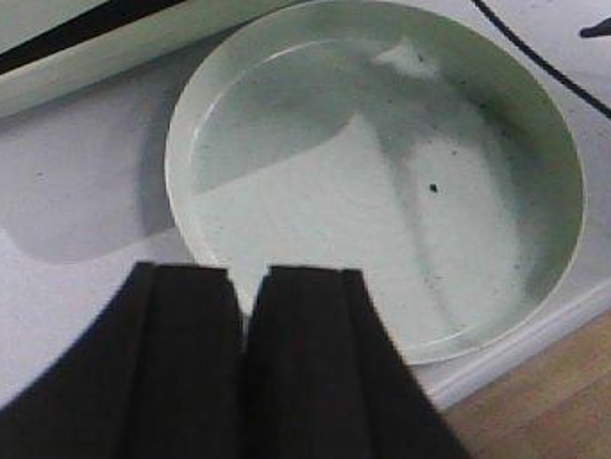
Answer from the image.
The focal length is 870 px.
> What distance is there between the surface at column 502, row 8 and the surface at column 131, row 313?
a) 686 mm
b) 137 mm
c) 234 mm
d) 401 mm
d)
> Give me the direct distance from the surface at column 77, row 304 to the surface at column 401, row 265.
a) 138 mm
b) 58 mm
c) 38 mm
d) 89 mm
a)
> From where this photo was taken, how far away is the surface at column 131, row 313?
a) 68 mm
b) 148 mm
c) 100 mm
c)
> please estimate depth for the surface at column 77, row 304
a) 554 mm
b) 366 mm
b)
